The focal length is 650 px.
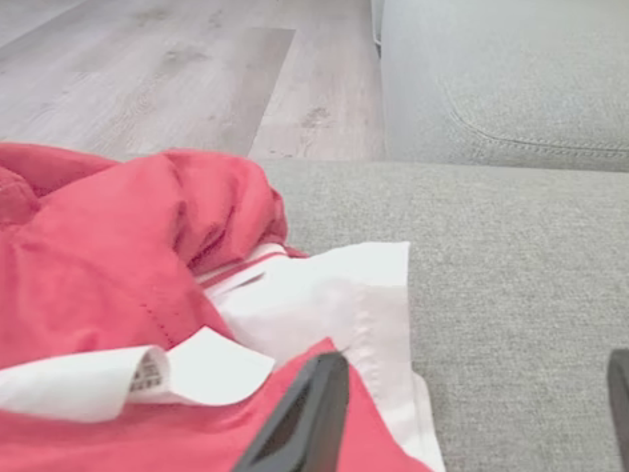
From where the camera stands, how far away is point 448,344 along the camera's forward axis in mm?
210

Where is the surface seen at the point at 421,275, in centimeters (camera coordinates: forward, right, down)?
(25.0, 4.1, 1.5)

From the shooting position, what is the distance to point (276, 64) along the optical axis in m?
1.938

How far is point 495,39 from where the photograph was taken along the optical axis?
726 mm

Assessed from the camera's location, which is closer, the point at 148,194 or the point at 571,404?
the point at 571,404

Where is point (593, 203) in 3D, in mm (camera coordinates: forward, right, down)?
(313, 140, -18)

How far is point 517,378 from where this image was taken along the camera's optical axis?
19.3 centimetres

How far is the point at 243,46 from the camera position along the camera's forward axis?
2.100 m

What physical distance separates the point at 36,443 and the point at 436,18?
33.12 inches

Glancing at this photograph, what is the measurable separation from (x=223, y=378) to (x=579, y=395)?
0.105 m

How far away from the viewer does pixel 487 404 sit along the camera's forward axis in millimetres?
183

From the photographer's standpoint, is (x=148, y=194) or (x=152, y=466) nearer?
(x=152, y=466)

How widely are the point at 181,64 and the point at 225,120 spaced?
443 mm

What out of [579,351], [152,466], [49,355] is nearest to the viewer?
[152,466]

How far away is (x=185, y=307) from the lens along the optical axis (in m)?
0.173

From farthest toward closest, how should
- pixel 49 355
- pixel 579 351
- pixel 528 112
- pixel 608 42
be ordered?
1. pixel 608 42
2. pixel 528 112
3. pixel 579 351
4. pixel 49 355

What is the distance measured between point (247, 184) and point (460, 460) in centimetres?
12.0

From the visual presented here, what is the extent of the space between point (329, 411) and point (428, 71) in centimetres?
66.5

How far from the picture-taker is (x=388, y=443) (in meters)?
0.122

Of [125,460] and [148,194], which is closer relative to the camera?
[125,460]

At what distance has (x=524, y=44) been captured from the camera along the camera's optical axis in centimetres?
69.1

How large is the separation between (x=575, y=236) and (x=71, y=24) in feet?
7.218

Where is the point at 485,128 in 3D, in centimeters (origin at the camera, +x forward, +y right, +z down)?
(55.2, 14.5, -9.2)
